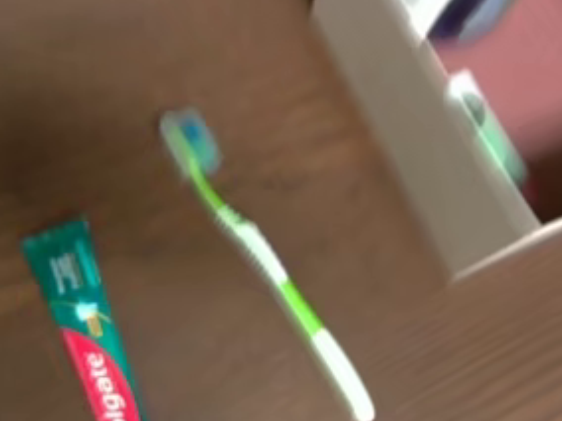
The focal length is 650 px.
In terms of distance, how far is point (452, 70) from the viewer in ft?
1.328

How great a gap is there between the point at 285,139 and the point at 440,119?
101mm

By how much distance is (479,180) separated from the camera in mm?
295

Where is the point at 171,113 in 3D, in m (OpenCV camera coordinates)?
(-0.063, -0.056, 0.368)

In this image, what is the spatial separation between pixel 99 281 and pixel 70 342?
0.107ft

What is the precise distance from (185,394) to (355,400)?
8.5cm

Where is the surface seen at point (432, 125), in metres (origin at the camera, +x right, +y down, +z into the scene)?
(0.075, -0.042, 0.316)

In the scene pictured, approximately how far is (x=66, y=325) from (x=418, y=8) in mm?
236

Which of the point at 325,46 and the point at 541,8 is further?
the point at 541,8

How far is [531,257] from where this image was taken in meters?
0.374

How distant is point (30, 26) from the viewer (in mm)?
373

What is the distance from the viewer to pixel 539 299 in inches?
14.43

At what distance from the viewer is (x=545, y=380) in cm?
35.2

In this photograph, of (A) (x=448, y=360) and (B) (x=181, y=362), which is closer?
(B) (x=181, y=362)

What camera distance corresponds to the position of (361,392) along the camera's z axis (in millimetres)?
332

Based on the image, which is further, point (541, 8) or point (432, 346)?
point (541, 8)

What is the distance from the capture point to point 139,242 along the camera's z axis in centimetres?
34.2

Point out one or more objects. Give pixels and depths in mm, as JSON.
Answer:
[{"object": "toothpaste tube", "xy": [92, 374], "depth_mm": 301}, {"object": "green toothbrush", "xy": [274, 279], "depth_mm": 344}]
